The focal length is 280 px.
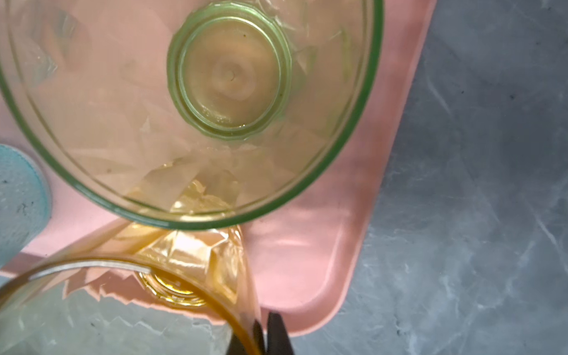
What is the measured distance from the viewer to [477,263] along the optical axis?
0.596ft

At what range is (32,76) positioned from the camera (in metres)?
0.06

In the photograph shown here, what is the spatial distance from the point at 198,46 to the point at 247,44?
0.081ft

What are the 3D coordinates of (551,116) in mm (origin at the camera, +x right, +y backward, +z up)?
(144, -165, 31)

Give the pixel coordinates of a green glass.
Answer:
[229, 76]

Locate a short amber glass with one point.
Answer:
(99,337)

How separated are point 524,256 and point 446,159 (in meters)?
0.08

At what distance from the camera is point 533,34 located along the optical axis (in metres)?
0.15

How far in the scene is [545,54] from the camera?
15.8 centimetres

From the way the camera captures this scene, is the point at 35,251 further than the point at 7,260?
Yes

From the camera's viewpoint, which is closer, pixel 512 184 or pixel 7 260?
pixel 7 260

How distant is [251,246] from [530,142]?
0.16 meters

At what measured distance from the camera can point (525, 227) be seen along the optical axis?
7.04 inches

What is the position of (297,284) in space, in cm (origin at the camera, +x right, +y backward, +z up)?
(0.8, -17.2, -6.1)

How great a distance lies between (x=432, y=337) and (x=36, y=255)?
253mm

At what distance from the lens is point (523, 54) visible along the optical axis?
0.16 m

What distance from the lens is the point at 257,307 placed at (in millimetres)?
165

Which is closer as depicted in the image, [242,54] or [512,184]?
[242,54]

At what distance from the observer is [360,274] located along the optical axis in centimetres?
17.8
